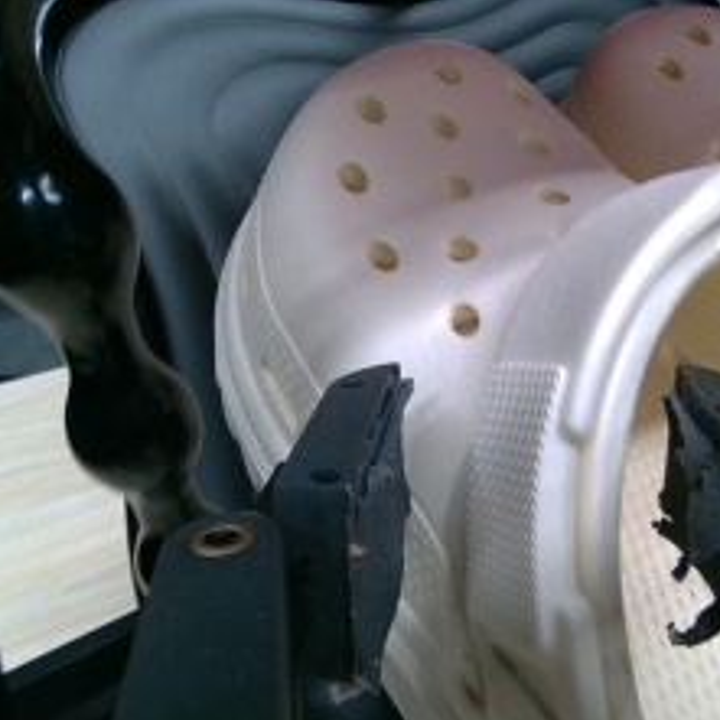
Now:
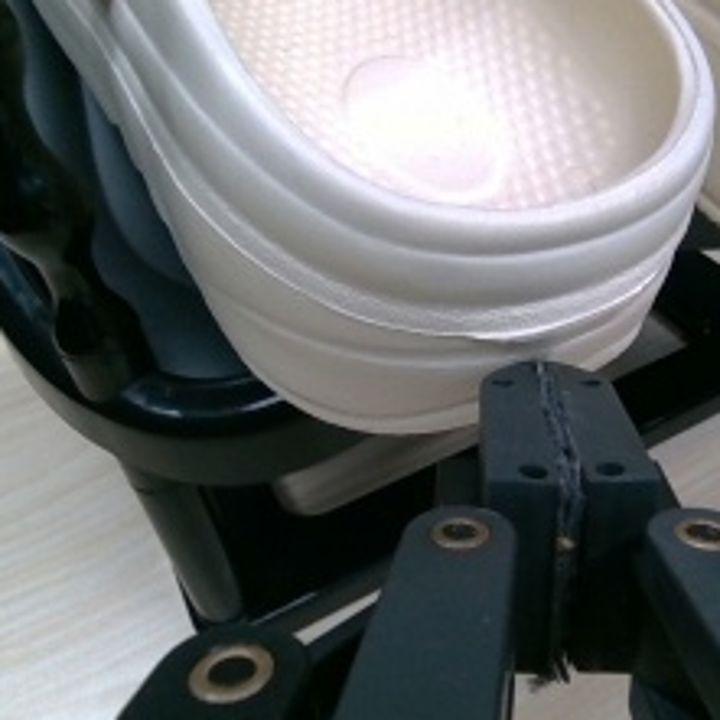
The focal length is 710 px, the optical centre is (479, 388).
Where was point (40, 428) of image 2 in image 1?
hidden
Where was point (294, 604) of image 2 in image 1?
out of view
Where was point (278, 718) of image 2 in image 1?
on the gripper
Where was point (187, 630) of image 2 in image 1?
out of view
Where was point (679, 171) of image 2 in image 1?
out of view
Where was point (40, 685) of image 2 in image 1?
out of view
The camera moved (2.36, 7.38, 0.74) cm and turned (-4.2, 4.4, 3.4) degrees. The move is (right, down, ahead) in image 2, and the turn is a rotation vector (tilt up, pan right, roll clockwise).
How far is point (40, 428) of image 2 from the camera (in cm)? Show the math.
In image 1: hidden, so can't triangulate
Depth ≈ 28.4 cm
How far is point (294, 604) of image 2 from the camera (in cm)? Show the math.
In image 1: out of view, so can't triangulate
Depth ≈ 21.8 cm
